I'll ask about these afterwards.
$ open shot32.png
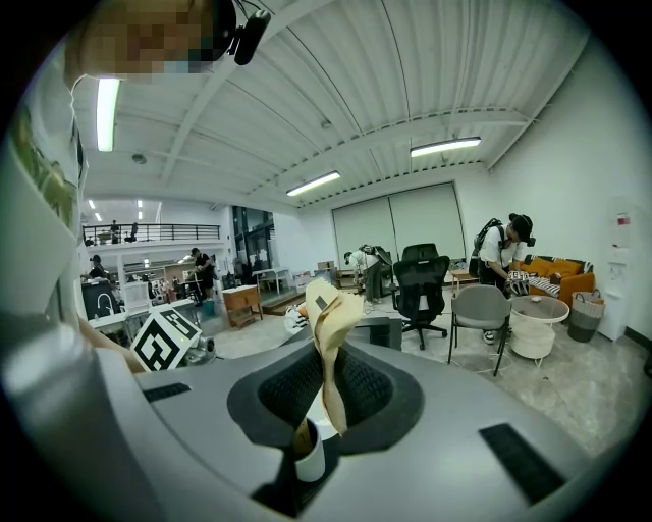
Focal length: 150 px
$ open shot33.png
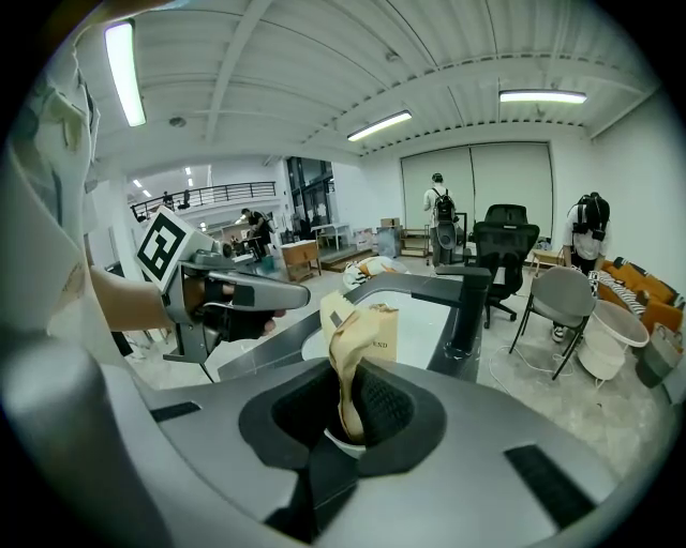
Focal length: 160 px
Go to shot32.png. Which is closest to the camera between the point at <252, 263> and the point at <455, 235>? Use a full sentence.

Depth-wise, of the point at <252, 263> and the point at <455, 235>, the nearer is the point at <455, 235>.

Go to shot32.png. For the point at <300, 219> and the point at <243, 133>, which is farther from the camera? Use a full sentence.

Given the point at <300, 219> and the point at <243, 133>, the farther one from the lens is the point at <300, 219>.

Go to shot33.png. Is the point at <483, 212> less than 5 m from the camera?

yes

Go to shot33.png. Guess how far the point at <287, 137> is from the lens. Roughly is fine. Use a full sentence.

Relative to the camera, the point at <287, 137> sits at a depth of 2.6 m.

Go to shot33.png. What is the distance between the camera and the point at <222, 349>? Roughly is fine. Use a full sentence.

The distance between the lens and the point at <222, 349> is 1.6 m.

